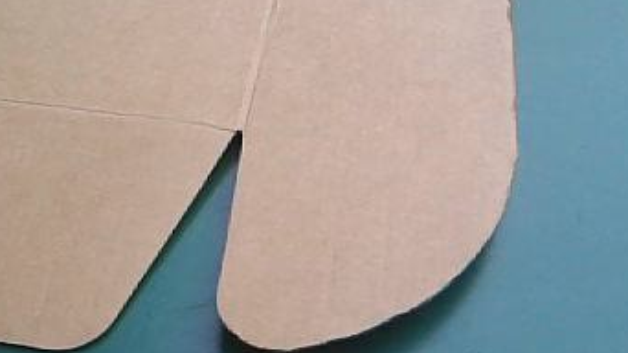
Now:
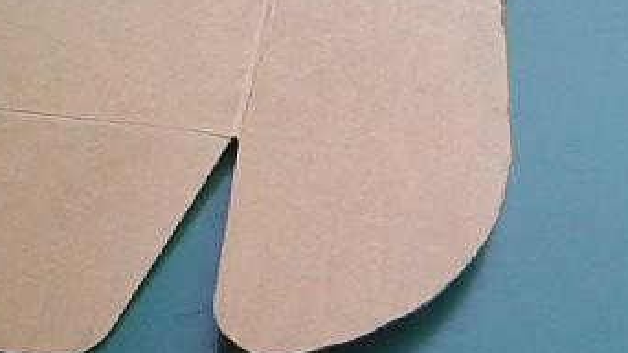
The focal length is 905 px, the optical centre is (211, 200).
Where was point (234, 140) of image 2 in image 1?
[238, 134]
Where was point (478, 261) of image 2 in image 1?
[482, 258]
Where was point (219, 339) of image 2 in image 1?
[222, 332]
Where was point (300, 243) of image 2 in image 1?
[303, 237]
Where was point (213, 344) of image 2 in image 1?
[216, 337]
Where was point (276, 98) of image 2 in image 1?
[281, 92]
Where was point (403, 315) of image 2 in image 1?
[406, 310]
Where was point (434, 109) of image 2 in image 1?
[439, 105]
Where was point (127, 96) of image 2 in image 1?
[132, 88]
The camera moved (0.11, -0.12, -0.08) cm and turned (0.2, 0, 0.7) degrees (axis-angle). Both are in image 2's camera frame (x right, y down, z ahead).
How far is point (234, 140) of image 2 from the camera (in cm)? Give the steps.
Same point in image 1: (238, 134)
Lens distortion: small
With the camera's turn undone = (238, 134) rotated by (-0.2, 0, -0.7) degrees = (237, 137)
Disparity in x = 237 - 234 = 3 px, too small to triangulate
Estimated depth ~ 32.8 cm
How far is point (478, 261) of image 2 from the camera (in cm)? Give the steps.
Same point in image 1: (482, 258)
Lens distortion: small
With the camera's turn undone = (482, 258) rotated by (-0.2, 0, -0.7) degrees = (483, 258)
Disparity in x = 483 - 478 = 5 px, too small to triangulate
Estimated depth ~ 29.4 cm
